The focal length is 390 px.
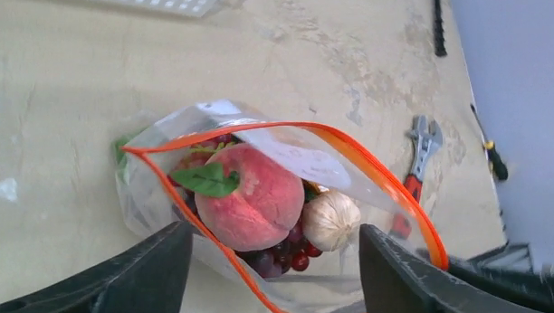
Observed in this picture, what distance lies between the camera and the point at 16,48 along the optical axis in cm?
34.5

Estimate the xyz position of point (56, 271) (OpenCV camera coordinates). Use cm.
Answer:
(-18.1, 9.5, 32.5)

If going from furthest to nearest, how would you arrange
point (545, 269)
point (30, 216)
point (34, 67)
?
1. point (545, 269)
2. point (34, 67)
3. point (30, 216)

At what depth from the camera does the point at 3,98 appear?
33.2 cm

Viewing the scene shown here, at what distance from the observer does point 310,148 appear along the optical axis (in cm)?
22.4

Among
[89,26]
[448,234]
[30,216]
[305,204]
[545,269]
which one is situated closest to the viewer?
[305,204]

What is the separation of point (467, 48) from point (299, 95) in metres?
0.536

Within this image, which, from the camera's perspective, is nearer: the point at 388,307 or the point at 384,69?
the point at 388,307

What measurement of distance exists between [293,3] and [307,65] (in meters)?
0.091

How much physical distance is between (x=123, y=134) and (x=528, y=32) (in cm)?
76.3

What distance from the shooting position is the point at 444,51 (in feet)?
2.355

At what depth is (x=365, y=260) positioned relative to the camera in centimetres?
13.2

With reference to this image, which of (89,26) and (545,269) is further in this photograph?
(545,269)

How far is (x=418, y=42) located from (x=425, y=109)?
13.0 centimetres

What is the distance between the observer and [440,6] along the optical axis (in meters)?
0.741

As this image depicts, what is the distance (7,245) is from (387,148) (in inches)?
18.67

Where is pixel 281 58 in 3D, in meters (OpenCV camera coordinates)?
(0.007, -0.127, 0.508)

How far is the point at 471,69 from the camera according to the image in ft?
2.739

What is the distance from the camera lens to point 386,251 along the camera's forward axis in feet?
0.357

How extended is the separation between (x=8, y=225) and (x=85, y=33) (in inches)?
7.31

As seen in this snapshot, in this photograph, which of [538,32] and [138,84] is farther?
[538,32]

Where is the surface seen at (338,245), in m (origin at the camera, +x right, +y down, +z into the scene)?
(0.046, 0.067, 0.292)

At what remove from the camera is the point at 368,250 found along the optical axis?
0.420 feet
